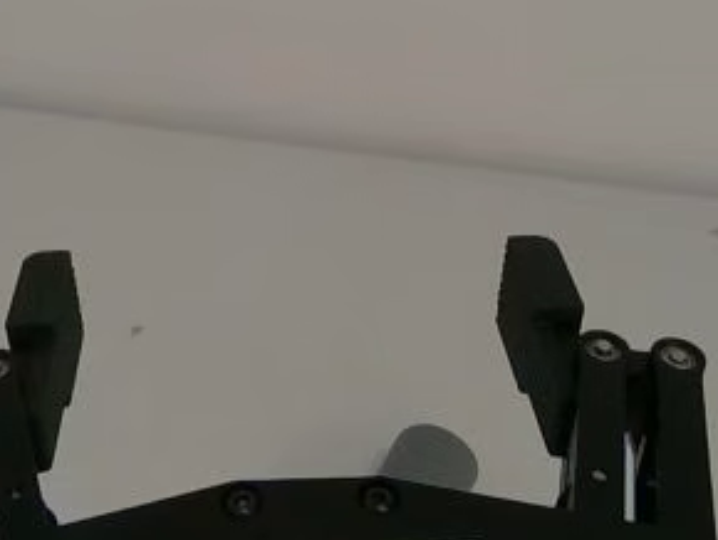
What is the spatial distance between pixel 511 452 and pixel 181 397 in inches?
5.20

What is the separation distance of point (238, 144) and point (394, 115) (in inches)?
3.46

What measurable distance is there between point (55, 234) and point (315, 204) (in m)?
0.133

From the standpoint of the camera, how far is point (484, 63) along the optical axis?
497mm

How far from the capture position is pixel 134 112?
534 mm

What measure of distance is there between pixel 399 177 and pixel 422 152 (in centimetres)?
2.1

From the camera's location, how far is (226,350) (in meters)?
0.421

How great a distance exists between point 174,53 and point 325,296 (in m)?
0.161

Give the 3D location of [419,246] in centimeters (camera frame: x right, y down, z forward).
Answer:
(2.9, -1.2, 48.8)

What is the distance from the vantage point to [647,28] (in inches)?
18.89

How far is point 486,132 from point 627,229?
87 mm

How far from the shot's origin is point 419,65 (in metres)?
0.501

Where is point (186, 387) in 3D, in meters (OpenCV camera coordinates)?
(-0.071, 0.048, 0.403)

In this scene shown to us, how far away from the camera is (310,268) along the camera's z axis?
1.529 feet

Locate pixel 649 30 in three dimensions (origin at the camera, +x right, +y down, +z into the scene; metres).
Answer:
(0.141, -0.117, 0.481)

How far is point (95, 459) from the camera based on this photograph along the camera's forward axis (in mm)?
370

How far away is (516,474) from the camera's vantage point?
1.273ft

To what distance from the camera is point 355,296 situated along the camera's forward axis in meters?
0.456
